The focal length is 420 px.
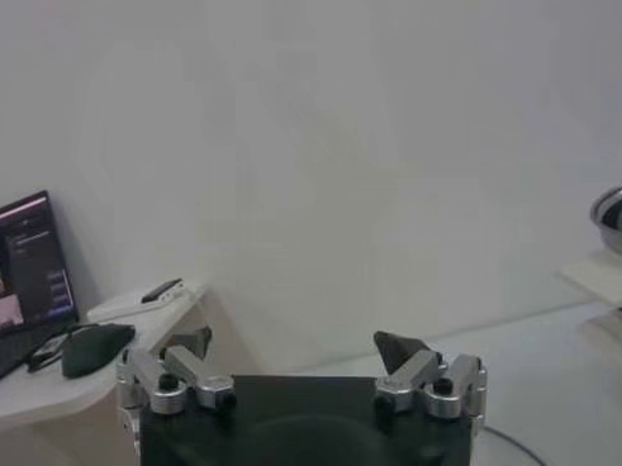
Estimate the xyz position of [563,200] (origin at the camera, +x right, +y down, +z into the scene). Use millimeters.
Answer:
(370, -47, 641)

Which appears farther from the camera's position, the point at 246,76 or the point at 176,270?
the point at 176,270

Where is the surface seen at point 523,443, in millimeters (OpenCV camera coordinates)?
(223, 222, 453)

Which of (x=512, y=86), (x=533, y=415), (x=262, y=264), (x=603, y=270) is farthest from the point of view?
(x=262, y=264)

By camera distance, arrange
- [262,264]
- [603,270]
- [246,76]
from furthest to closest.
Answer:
[262,264] → [246,76] → [603,270]

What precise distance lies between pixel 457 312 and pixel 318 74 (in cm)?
43.9

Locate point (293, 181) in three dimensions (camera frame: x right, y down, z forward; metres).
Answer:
(-0.031, -0.085, 0.690)

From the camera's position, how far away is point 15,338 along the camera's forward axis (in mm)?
727

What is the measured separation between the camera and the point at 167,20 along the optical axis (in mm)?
669

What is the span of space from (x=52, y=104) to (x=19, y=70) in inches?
3.51

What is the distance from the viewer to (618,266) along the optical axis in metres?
0.330

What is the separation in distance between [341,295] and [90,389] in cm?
41.3

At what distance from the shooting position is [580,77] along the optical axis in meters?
0.608

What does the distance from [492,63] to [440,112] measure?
94 mm

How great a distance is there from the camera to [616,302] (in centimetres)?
29.7

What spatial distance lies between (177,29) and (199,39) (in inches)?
1.63

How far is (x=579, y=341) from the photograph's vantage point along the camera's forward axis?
1.894ft

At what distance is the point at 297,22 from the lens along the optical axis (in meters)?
0.643

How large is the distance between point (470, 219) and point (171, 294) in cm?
49.1

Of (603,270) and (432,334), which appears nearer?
(603,270)

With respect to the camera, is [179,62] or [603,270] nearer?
[603,270]

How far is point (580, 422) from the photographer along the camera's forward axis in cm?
45.6

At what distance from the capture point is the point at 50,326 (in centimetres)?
74.1
